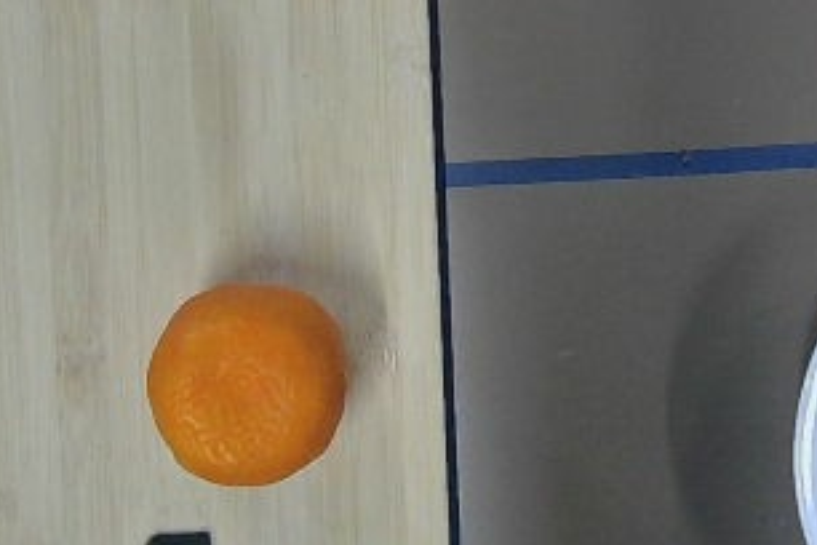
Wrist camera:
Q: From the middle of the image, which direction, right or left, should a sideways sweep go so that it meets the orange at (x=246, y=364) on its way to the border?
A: Left.
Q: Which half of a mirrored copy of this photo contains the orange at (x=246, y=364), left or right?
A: Right.
